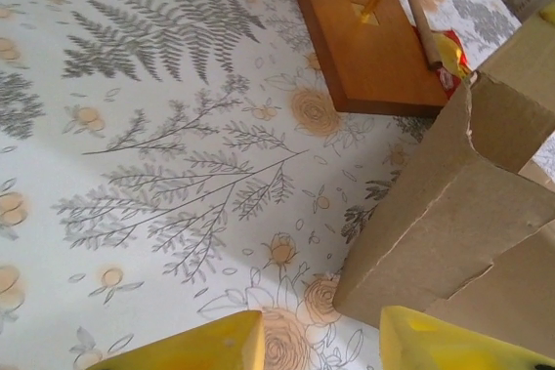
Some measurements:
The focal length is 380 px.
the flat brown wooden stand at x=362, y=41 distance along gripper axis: 29 cm
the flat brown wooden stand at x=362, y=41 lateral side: Right
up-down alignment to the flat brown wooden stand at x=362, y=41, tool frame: 4 cm up
